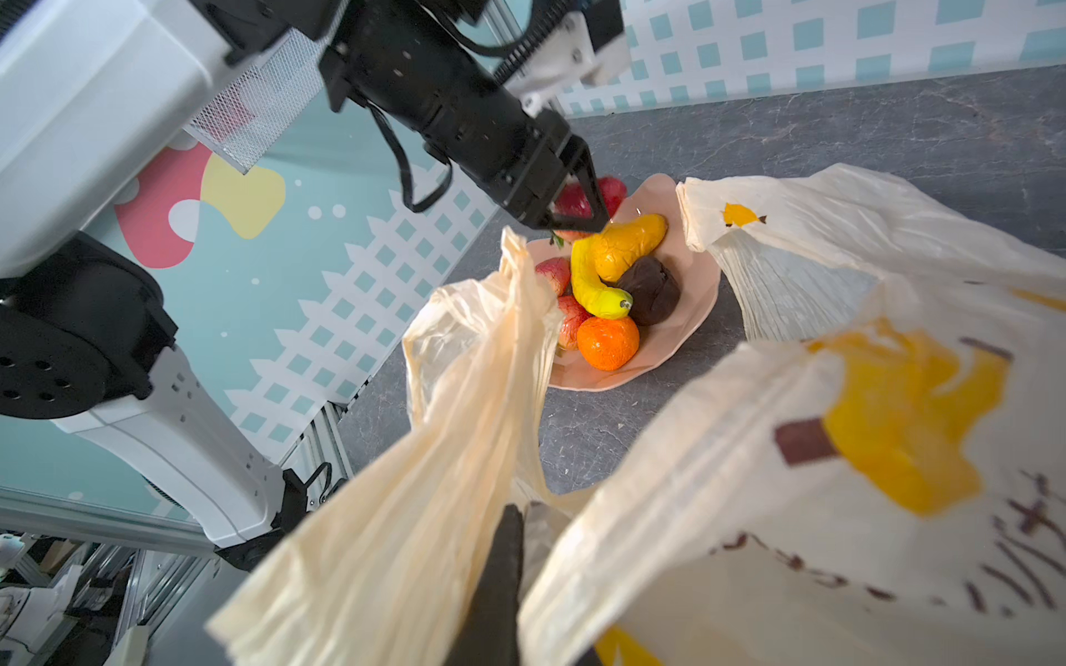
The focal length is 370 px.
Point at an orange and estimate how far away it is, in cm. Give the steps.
Location: (608, 338)
Endpoints: (577, 344), (638, 343)
Span in the image = √((638 − 577)² + (344 − 343)²) = 61 px
Actual span ≈ 5.7 cm
Depth = focal length × actual span / span in the image = 370 × 5.7 / 61 = 34.6 cm
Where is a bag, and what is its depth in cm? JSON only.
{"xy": [301, 609], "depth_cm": 5.3}
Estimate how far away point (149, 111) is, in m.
0.182
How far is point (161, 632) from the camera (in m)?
0.621
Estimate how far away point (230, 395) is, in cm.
61.6
